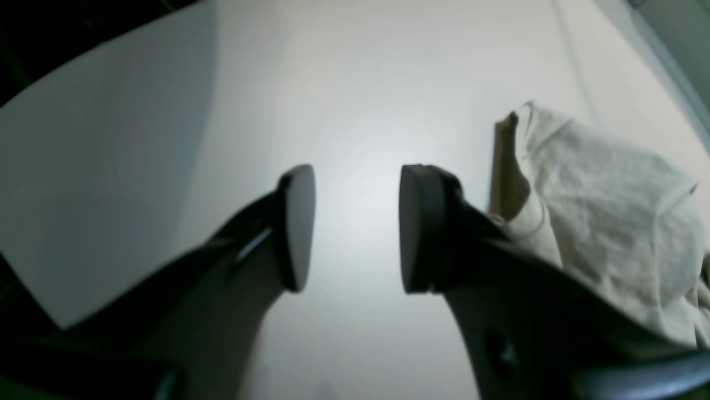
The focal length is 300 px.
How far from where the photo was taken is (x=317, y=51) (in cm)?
26.9

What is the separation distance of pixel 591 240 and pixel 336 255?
0.231 metres

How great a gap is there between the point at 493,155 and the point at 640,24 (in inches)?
18.68

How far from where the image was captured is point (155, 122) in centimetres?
20.5

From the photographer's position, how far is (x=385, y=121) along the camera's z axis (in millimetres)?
268

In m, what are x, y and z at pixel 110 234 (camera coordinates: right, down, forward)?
(-0.146, 0.018, 0.174)

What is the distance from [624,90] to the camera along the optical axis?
418mm

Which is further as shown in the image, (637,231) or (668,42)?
(668,42)

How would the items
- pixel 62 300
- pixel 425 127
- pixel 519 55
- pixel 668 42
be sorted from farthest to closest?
pixel 668 42, pixel 519 55, pixel 425 127, pixel 62 300

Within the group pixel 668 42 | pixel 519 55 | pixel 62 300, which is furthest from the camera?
pixel 668 42

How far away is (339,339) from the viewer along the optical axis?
19.5 centimetres

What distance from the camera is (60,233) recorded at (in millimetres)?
167

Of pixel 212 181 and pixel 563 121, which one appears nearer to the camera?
pixel 212 181

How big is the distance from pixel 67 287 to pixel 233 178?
4.17 inches

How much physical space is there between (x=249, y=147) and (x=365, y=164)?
0.090 m

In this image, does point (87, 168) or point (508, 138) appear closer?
point (87, 168)

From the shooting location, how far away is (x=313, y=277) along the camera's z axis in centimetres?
20.3

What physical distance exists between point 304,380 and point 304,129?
176 mm

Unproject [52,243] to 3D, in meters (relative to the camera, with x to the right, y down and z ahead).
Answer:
(-0.171, 0.022, 0.164)

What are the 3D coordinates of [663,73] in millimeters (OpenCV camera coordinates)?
(491, -211, 478)

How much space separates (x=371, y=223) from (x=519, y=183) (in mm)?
146

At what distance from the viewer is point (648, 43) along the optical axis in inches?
19.32

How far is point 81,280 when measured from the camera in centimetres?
16.3
